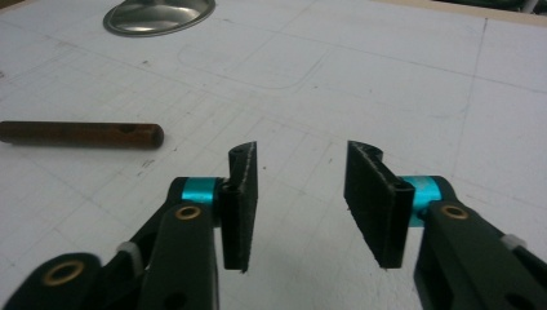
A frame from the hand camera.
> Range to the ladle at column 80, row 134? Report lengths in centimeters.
20.1cm
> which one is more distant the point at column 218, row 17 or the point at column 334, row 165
the point at column 218, row 17
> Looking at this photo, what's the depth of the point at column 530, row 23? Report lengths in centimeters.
30.0cm
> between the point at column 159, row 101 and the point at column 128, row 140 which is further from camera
the point at column 159, row 101
